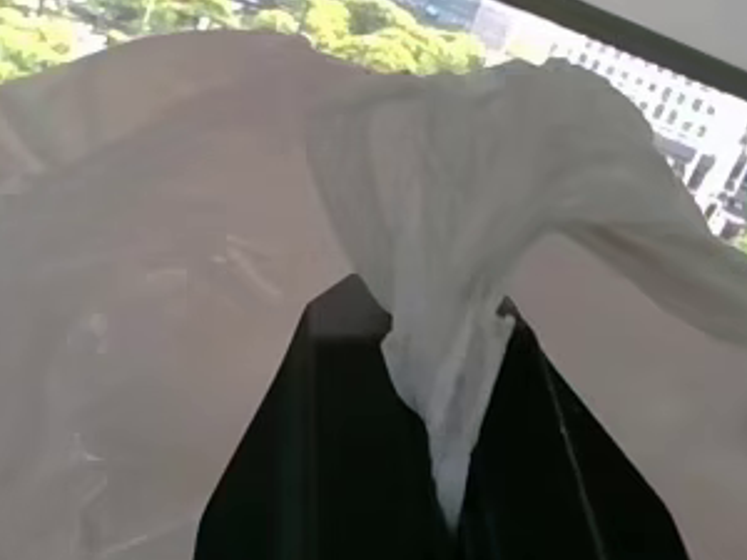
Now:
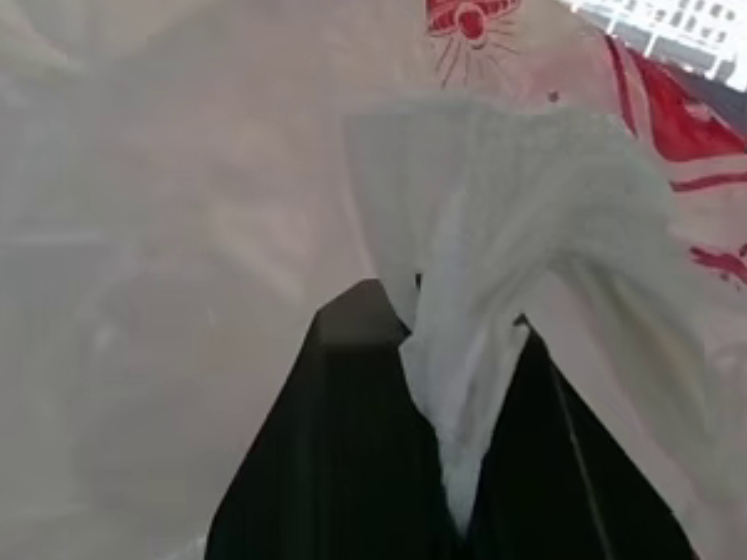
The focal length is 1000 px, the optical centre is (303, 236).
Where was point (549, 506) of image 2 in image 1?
on the gripper
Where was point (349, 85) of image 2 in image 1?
hidden
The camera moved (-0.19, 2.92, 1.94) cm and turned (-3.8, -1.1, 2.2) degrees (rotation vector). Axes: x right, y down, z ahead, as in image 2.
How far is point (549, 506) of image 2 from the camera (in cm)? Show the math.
Same point in image 1: it moves with the camera, so can't triangulate
Estimated depth: about 6.4 cm
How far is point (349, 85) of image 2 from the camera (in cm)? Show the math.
Same point in image 1: hidden, so can't triangulate
Estimated depth: about 15.9 cm
